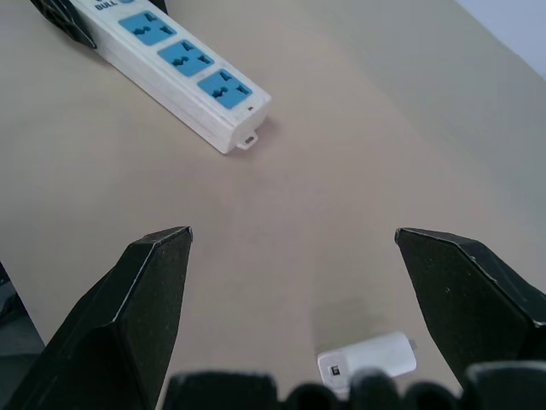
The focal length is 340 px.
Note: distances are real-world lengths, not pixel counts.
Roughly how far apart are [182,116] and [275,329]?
6.86 inches

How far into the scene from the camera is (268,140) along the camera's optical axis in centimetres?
29.6

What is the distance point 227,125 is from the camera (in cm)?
25.1

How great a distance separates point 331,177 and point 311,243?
7.1 centimetres

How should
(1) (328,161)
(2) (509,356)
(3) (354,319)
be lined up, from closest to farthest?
(2) (509,356) < (3) (354,319) < (1) (328,161)

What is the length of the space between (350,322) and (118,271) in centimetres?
20.3

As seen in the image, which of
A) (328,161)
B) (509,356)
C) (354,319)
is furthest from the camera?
(328,161)

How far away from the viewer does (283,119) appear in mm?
315

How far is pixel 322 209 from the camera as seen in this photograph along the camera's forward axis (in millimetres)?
279

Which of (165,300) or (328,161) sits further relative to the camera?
(328,161)

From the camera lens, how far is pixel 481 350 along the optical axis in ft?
0.22

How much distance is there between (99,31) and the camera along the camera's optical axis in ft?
0.86

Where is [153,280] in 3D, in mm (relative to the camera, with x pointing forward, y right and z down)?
(71, -24, 16)

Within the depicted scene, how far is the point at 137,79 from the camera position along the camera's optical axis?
10.69 inches

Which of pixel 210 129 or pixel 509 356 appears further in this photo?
pixel 210 129

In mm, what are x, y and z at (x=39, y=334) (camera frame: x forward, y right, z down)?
(175, -119, 68)

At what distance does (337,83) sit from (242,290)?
256mm

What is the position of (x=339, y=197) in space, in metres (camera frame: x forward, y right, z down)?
(0.291, 0.062, -0.005)

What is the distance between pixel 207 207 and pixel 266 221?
0.04 metres

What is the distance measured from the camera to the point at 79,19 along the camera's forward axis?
0.26m

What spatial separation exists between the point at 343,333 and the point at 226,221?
0.11m

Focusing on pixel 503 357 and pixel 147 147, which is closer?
pixel 503 357

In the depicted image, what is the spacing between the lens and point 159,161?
24.9 cm
